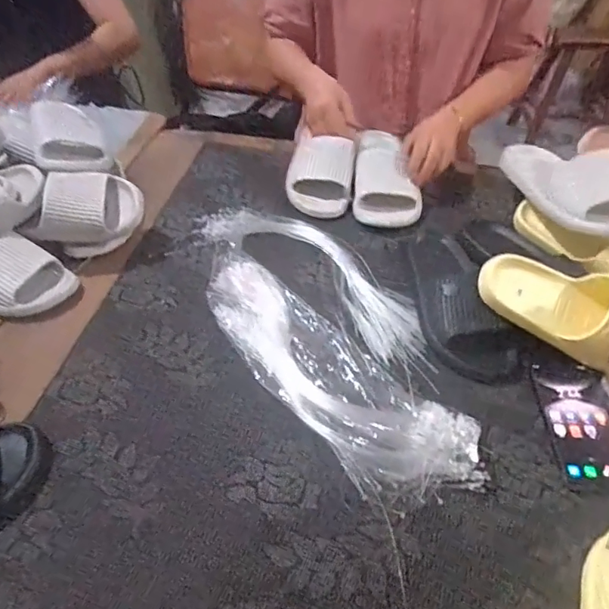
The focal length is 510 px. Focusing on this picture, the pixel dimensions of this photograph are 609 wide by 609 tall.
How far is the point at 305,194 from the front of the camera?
0.870 metres

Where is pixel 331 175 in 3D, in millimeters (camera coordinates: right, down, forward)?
(45, -217, 881)

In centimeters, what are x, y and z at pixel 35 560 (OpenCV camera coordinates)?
(-25.5, 24.3, 47.0)

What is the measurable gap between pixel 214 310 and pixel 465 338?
1.085 ft

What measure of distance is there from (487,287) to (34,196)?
642 mm

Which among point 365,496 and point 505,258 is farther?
point 505,258

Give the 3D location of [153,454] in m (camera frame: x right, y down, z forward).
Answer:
(-0.167, 0.165, 0.553)

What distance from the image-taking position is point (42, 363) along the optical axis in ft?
2.068

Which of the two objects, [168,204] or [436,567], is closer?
[436,567]

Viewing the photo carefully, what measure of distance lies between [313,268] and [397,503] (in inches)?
14.44

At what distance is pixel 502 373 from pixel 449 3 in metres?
0.670

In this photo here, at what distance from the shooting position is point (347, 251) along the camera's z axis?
0.810 m

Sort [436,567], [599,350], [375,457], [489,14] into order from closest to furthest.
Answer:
[436,567] < [375,457] < [599,350] < [489,14]

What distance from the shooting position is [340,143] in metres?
0.888

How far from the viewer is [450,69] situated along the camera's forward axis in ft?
3.214

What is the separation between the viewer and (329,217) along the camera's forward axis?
849 millimetres

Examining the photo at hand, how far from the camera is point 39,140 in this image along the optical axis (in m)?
0.782

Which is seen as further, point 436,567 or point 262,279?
point 262,279

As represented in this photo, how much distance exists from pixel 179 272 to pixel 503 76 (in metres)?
0.683

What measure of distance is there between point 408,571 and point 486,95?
832 millimetres

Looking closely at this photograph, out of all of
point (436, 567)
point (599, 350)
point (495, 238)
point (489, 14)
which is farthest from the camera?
point (489, 14)

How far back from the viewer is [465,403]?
60.7 cm

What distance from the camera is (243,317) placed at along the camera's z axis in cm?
68.2
